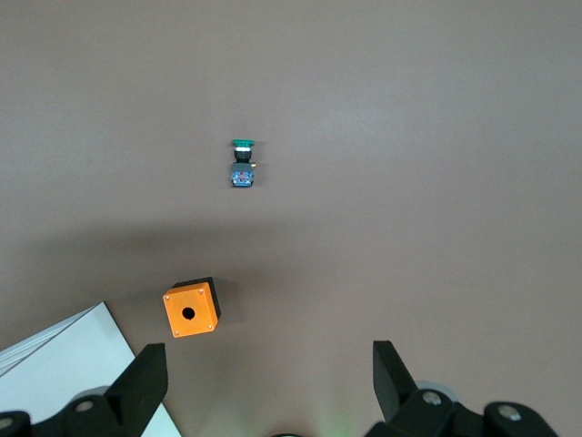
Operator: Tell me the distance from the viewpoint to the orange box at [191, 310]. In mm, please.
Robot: 606 millimetres
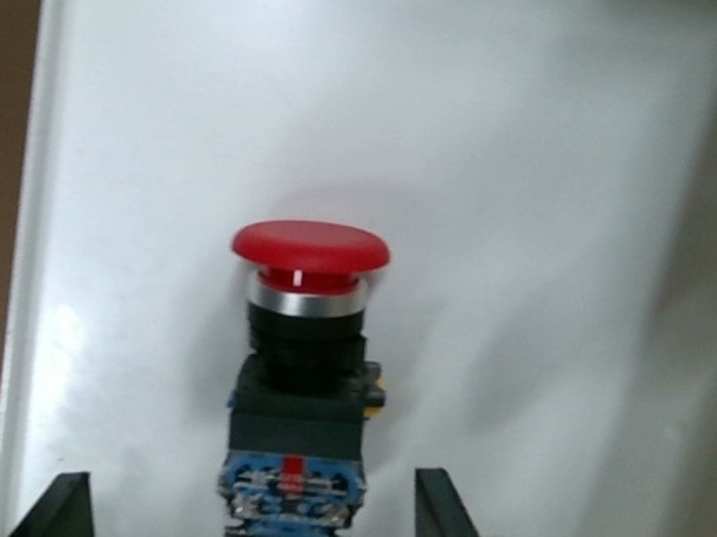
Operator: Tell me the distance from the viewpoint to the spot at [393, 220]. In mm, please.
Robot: 203 millimetres
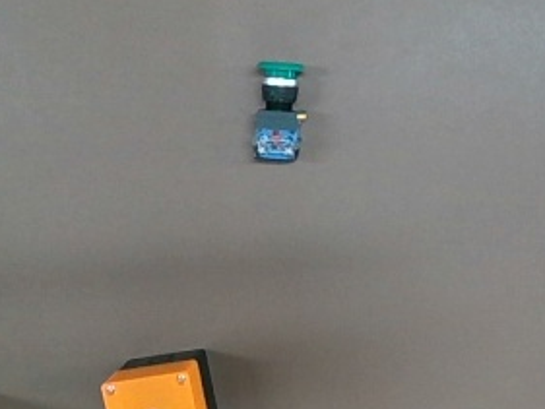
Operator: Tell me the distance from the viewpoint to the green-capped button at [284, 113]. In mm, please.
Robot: 602 millimetres
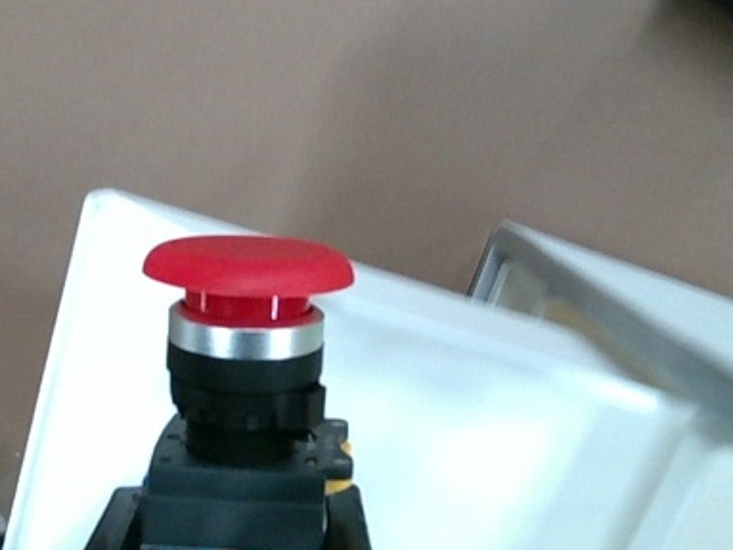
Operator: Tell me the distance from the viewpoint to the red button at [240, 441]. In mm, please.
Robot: 137 millimetres
